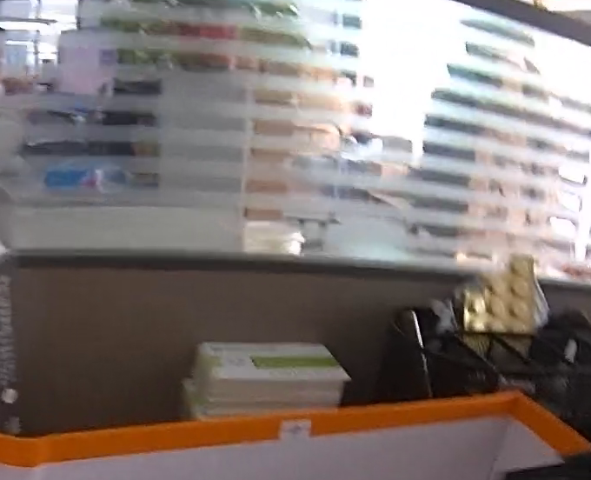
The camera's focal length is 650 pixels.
1. What depth would a depth sensor at the camera report for the spot at (95, 1)?
I'd say 37.2 cm.
2. What depth would a depth sensor at the camera report for the spot at (447, 235)?
I'd say 48.7 cm.
3. What depth would a depth sensor at the camera report for the spot at (363, 322)?
I'd say 47.3 cm.
